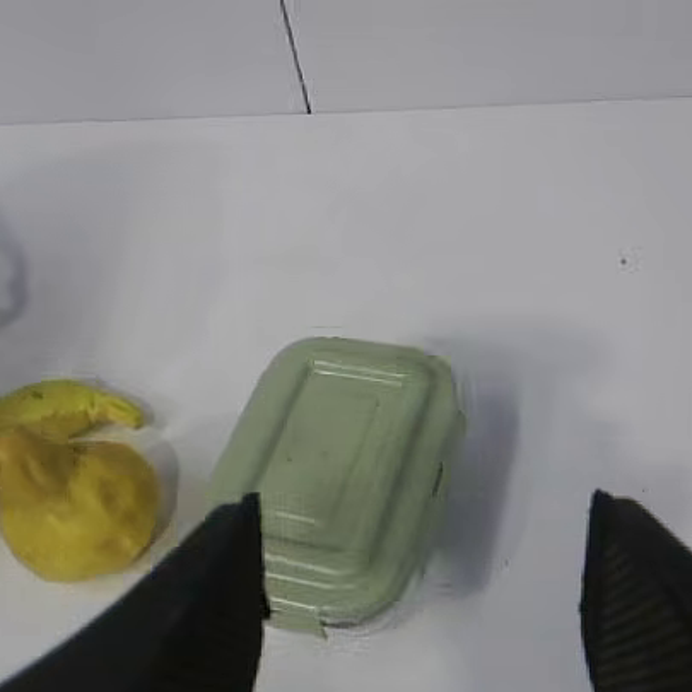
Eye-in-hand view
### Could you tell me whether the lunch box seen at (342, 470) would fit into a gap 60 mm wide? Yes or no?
No.

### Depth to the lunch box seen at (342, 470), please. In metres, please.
0.379 m.

